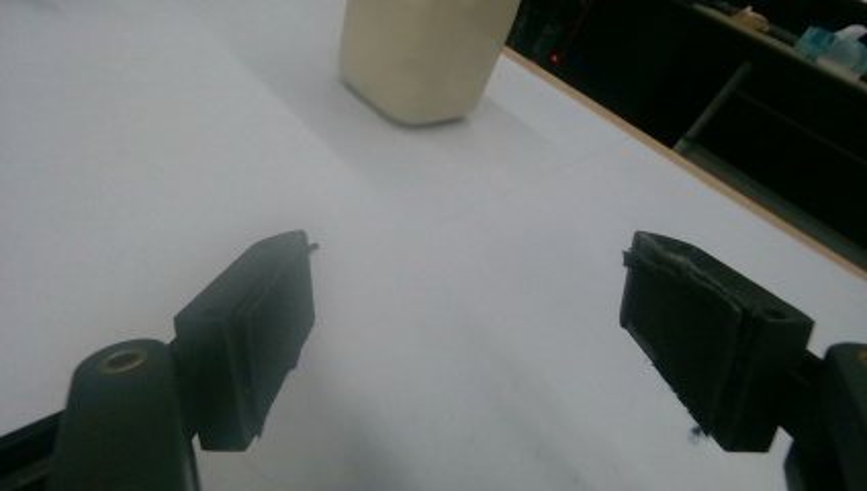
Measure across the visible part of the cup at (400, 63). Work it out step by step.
Actual span ≈ 10.0 cm
Edges: (338, 63), (495, 63)
Apparent span = 495 - 338 = 157 px
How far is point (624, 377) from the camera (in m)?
0.184
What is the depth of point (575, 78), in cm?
180.7
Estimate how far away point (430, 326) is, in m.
0.170
